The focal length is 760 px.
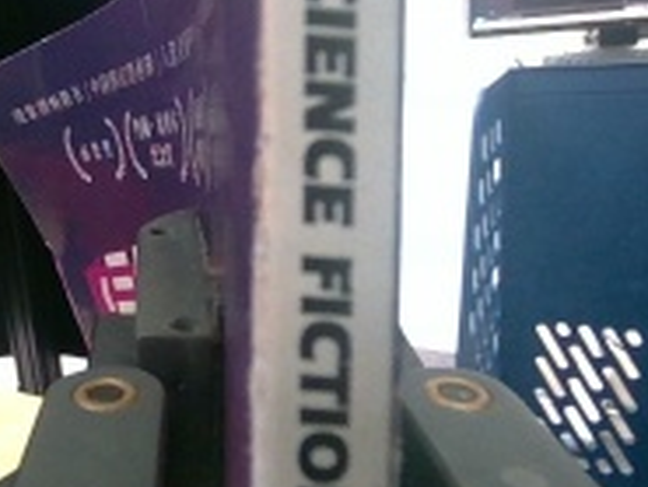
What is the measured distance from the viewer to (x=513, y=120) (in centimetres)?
39.7

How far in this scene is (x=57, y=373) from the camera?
1.682 m

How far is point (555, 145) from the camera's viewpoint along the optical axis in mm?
398

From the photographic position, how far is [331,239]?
5.2 centimetres

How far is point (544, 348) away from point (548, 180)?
0.298ft

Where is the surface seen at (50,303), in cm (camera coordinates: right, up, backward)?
(-61.4, -13.6, -164.5)

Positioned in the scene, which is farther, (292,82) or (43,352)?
(43,352)

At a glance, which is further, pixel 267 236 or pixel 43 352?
pixel 43 352

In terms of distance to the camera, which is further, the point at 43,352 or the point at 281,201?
the point at 43,352

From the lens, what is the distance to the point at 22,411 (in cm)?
62.4

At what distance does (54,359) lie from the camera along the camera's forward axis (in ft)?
5.500

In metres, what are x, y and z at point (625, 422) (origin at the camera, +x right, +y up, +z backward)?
(0.152, -0.092, -0.435)

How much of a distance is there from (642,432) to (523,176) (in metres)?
0.148

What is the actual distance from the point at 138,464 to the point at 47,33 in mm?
1602

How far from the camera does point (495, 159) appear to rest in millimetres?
392

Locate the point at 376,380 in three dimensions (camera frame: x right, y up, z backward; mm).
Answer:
(3, -10, -55)

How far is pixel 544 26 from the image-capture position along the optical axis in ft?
5.782

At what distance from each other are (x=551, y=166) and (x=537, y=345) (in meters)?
0.096

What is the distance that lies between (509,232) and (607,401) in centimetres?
10.3

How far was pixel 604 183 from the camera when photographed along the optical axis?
1.309 feet

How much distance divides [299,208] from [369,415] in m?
0.016
